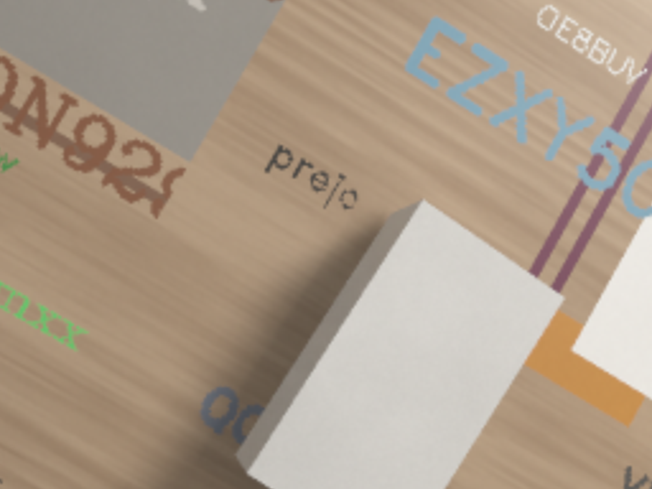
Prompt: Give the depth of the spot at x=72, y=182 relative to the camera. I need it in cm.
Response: 20.4 centimetres

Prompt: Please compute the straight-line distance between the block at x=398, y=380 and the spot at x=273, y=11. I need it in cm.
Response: 11.2 centimetres

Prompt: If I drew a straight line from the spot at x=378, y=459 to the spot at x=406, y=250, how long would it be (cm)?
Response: 5.5 centimetres

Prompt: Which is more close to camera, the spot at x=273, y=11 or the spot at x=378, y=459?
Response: the spot at x=378, y=459

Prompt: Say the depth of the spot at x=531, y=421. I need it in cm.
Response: 23.0 centimetres

